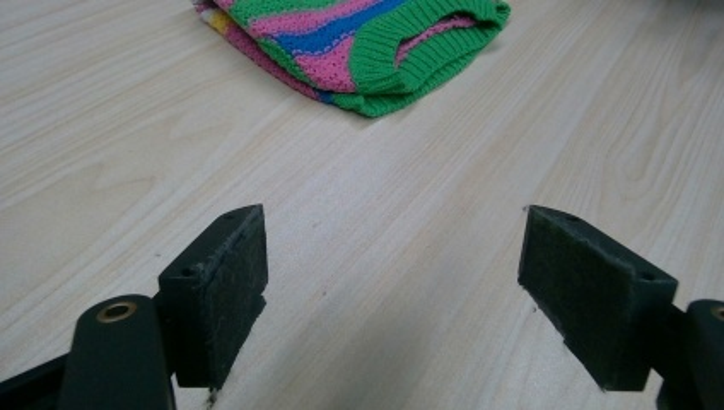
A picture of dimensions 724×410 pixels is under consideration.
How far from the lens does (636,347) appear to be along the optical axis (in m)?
0.067

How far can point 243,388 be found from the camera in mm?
117

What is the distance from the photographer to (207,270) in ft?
0.219

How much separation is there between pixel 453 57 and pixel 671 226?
135mm

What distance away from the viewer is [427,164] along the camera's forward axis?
0.565 feet

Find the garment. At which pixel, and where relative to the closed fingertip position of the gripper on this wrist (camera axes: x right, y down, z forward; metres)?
(359, 46), offset (-0.011, -0.087, 0.075)

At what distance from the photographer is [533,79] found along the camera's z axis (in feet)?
0.699

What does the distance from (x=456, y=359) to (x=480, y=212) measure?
63 millimetres

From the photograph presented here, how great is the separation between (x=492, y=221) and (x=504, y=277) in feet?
0.084

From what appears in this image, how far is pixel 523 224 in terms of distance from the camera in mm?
159

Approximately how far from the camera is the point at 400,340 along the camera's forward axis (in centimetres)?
12.9

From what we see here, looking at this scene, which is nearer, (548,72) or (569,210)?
(569,210)

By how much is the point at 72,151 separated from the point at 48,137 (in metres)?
0.014

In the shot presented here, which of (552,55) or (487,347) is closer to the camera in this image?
(487,347)

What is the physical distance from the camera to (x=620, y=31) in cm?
25.0

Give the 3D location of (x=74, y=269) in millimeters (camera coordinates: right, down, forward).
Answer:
(-103, 23, 131)

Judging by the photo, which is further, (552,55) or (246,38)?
(552,55)

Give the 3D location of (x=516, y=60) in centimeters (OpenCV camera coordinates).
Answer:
(9.4, -8.6, 22.1)
